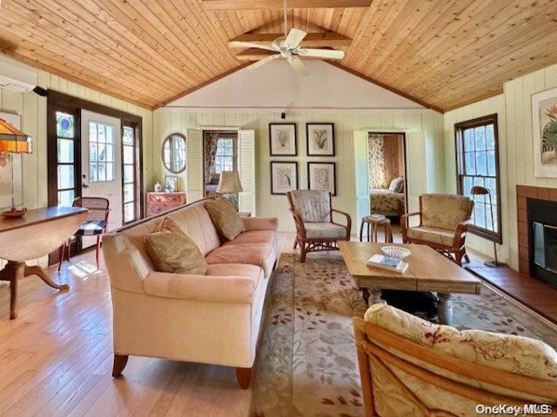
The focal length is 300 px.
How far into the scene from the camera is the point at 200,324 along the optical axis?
65.9 inches

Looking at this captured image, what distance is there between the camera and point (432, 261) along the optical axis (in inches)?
101

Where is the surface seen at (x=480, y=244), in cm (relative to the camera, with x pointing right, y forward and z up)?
(306, 447, -55)

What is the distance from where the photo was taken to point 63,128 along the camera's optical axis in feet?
13.3

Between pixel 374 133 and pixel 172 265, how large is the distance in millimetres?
5095

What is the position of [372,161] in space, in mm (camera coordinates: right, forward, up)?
(2750, 8617, 1381)

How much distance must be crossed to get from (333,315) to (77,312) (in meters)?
2.25

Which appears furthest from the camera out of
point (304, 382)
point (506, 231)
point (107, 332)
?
point (506, 231)

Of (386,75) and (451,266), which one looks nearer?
(451,266)

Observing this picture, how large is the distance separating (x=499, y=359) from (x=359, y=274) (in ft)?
5.28

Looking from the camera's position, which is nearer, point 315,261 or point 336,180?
point 315,261

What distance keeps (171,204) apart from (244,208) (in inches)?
55.3

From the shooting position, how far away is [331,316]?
2.52 metres

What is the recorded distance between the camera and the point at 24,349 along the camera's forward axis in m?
2.05

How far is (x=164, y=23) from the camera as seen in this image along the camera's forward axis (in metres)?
3.55

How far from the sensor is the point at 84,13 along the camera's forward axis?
2.95 m

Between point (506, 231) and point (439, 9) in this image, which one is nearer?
point (439, 9)

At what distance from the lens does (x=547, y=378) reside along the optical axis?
2.02 ft

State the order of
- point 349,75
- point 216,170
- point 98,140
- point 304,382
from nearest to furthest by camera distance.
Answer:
point 304,382 < point 98,140 < point 349,75 < point 216,170

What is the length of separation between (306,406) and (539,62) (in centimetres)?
396

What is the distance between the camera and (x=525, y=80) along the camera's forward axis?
11.2 ft

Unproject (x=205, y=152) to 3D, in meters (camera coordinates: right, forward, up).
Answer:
(-1.68, 6.86, 1.30)

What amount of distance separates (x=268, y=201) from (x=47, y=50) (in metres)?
3.97
